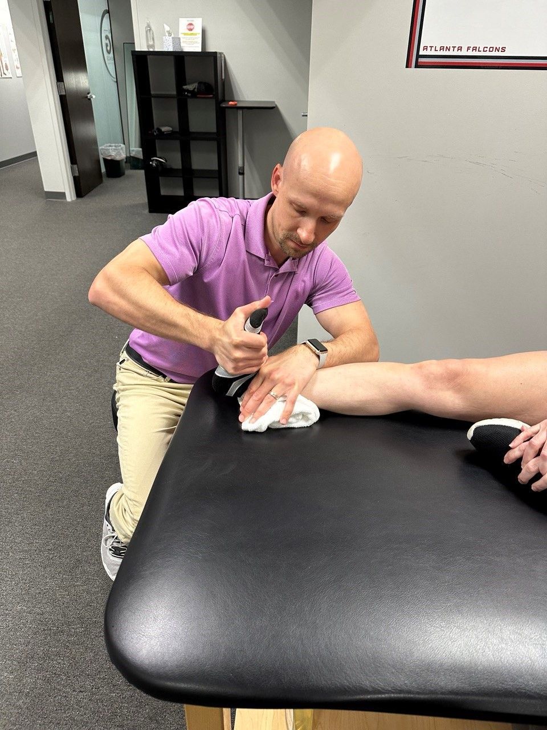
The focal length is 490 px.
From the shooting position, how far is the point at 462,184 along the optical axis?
5.49 ft

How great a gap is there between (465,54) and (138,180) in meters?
5.24

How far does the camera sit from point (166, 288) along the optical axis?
1204mm

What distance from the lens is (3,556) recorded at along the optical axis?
55.4 inches

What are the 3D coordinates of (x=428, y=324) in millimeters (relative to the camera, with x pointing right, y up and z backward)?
(608, 157, -1938)

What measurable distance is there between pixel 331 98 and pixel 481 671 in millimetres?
1643

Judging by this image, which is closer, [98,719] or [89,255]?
[98,719]

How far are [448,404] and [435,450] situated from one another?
0.11 metres

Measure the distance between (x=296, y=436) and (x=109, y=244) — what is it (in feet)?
11.3

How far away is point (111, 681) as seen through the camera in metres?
1.12

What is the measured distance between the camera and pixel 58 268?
3.40m

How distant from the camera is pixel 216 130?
4.59 m

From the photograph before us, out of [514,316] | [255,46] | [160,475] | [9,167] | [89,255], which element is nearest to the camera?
[160,475]

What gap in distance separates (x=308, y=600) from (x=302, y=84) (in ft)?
15.9

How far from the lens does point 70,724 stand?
41.0 inches

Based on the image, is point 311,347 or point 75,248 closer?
point 311,347

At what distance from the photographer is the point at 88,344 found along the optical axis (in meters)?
2.55

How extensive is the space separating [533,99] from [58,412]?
202 cm

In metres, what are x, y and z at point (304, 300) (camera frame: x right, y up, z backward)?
(0.08, 0.17, -1.27)

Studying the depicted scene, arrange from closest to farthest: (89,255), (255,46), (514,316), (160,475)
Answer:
(160,475) < (514,316) < (89,255) < (255,46)

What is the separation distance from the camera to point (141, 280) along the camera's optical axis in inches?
38.9

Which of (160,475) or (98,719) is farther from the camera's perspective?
(98,719)

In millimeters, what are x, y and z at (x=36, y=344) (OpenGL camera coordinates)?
(-1205, 106, -2520)
